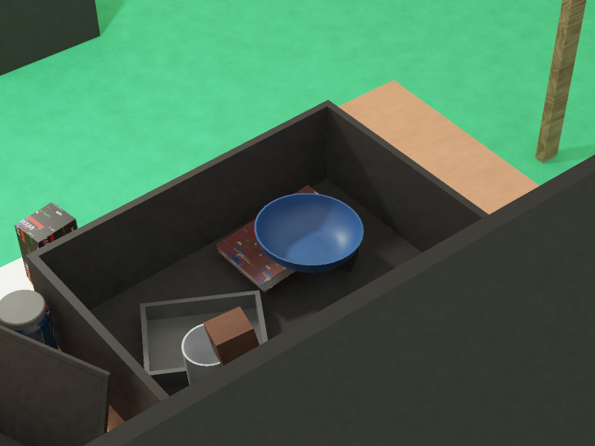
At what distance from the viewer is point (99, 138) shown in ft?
10.859

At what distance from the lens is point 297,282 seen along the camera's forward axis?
1925mm

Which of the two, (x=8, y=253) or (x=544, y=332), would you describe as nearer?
(x=544, y=332)

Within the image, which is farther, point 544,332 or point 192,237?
point 192,237

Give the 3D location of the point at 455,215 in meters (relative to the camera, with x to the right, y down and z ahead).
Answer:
(0.253, -0.012, 1.845)

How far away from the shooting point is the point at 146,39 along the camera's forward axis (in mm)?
3670

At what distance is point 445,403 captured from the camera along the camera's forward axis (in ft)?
4.419

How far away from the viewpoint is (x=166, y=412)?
3.355 ft

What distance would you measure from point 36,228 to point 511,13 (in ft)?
7.605

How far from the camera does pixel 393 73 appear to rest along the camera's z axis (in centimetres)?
352.8

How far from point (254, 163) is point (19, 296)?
1.524 ft

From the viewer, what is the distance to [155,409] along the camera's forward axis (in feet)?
3.364

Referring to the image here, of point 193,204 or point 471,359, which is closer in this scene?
point 471,359

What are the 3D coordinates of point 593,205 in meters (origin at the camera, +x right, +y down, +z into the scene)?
(0.333, -0.020, 1.299)

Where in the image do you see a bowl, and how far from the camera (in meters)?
(309,232), 1.916 meters

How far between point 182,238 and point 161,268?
0.207 feet

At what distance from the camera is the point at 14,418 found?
165.8 cm

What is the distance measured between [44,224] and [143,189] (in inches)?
50.73
